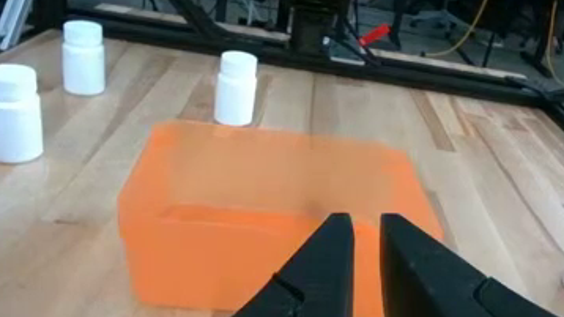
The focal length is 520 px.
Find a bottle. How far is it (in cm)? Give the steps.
Position in the image: (10, 100)
Opposite edges: (11, 65), (11, 163)
Span in pixels = 163 − 65 = 98 px
Actual span ≈ 7.6 cm
Depth = focal length × actual span ÷ span in pixels = 520 × 7.6 ÷ 98 = 40.3 cm
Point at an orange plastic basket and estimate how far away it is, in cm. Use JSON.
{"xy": [230, 193], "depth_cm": 39.8}
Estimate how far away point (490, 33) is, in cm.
388.2
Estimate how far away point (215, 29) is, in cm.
74.3
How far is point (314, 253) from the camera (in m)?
0.085
